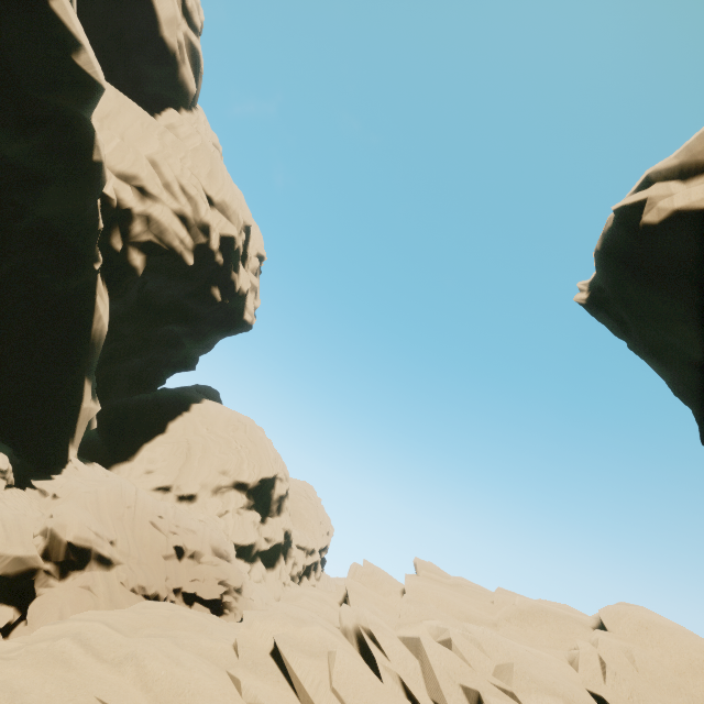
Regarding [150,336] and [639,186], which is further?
[150,336]

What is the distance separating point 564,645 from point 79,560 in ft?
50.3

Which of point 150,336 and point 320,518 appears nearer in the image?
point 150,336

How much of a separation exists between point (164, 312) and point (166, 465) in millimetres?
13434

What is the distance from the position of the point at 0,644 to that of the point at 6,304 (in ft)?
53.5

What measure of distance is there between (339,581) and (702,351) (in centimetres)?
7103

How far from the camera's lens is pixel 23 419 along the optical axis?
682 inches

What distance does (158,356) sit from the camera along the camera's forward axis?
120 feet

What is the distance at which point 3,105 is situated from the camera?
13.3 m

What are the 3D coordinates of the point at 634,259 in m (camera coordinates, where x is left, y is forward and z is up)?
(-10.18, 12.70, 3.35)

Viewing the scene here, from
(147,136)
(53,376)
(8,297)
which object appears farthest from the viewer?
(147,136)

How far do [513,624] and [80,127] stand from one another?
23.0 metres

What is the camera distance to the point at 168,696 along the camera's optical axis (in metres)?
4.13

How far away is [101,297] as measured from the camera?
67.9ft

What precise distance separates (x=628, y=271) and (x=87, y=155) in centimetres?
2317

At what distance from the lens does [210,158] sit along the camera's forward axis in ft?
115

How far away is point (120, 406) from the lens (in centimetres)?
2819

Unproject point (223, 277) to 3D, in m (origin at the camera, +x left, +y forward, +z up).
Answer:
(13.33, 36.62, 7.73)

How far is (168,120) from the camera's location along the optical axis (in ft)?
109

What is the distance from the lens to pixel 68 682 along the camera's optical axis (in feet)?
12.8

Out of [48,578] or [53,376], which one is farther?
[53,376]

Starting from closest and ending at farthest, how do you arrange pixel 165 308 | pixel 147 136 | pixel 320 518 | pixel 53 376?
pixel 53 376
pixel 147 136
pixel 165 308
pixel 320 518

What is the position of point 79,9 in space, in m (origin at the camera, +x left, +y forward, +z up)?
(19.29, 24.94, 24.28)
